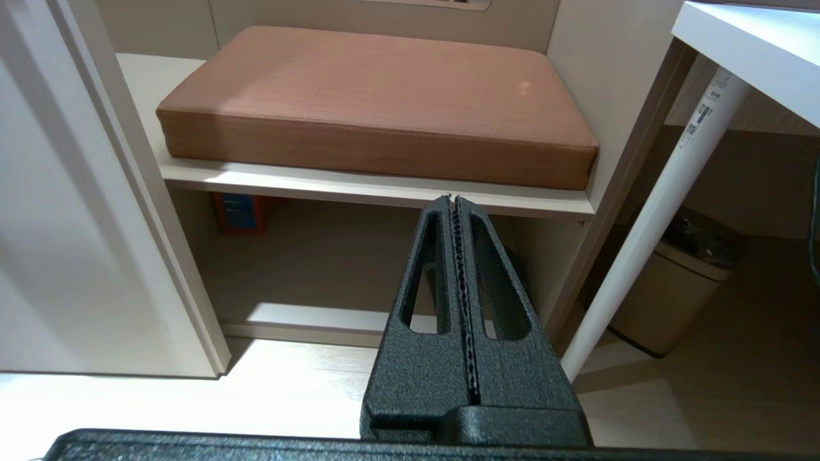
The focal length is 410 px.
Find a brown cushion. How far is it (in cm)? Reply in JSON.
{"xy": [309, 98], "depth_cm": 67.0}
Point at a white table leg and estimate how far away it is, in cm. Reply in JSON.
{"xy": [727, 90], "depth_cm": 43.7}
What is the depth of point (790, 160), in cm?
113.2
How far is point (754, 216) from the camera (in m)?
1.271
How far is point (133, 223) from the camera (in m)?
0.576
